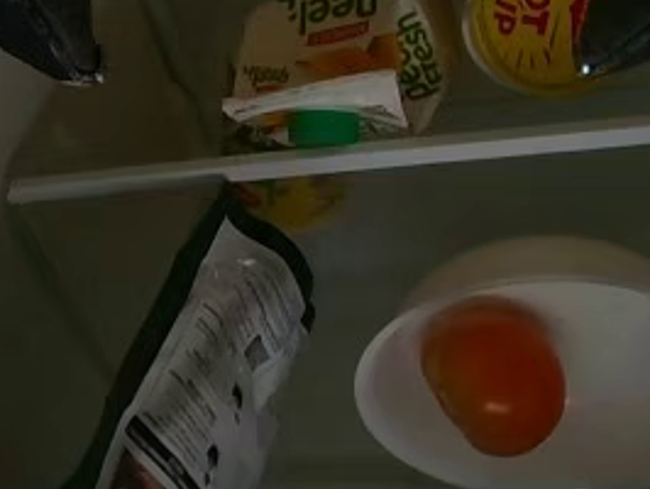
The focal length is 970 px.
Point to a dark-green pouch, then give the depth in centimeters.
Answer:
[182, 419], 37.1 centimeters

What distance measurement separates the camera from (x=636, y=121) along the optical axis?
0.37 m

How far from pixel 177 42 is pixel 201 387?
358mm

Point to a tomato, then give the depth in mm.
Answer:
(492,380), 430 mm

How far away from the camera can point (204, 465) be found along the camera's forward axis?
0.39 m

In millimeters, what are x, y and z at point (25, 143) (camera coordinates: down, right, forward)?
(-51, -151, 475)

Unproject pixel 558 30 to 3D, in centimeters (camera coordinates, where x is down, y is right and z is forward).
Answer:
(-11.2, 12.1, 50.6)

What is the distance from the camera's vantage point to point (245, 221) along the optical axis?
0.43 metres

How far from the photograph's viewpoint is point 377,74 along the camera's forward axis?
0.39 metres

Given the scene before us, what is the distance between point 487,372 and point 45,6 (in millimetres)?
364

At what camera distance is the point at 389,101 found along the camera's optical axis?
1.292 ft

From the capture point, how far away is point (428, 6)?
46.1cm

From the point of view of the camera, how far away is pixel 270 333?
1.423 feet

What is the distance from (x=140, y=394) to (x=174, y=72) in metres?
0.37

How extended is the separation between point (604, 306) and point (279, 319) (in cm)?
14.5

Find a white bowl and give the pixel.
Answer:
(624, 394)

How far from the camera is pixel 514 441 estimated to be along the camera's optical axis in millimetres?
432
